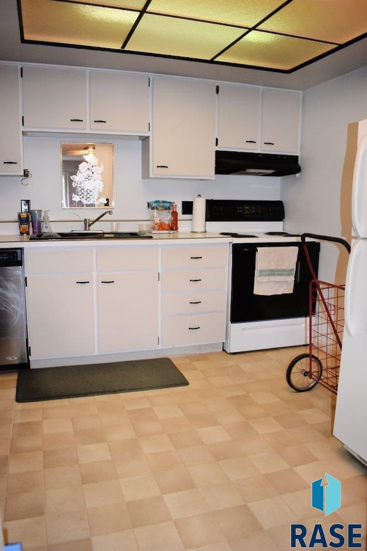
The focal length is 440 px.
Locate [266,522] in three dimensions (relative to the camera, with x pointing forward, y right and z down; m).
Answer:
(1.78, 0.34, 1.00)

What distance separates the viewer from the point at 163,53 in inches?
125

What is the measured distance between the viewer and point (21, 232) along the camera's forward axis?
11.8 ft

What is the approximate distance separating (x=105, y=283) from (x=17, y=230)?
0.98 m

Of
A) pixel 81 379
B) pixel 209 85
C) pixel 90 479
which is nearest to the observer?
pixel 90 479

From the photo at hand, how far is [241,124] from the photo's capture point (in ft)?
12.7

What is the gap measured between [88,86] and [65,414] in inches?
96.0

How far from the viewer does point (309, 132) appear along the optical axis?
13.1 feet

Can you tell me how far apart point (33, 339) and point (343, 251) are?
253cm

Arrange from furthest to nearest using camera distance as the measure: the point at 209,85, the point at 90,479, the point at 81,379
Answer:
the point at 209,85 > the point at 81,379 > the point at 90,479

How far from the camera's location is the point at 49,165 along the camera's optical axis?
3.71 meters

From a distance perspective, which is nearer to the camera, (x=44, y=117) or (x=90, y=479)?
(x=90, y=479)

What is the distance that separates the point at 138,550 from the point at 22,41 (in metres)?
2.96

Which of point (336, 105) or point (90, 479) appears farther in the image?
point (336, 105)

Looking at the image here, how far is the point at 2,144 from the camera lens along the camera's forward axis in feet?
10.9

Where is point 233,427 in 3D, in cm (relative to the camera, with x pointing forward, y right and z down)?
(252, 29, 87)

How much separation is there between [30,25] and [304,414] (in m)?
2.91

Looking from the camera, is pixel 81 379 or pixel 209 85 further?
pixel 209 85

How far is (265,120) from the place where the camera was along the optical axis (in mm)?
3969

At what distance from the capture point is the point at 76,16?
8.60 ft

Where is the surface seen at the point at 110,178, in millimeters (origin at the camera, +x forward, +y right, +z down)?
(3873, -644, -854)

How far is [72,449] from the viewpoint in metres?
2.29

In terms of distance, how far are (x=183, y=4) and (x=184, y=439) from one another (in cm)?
243
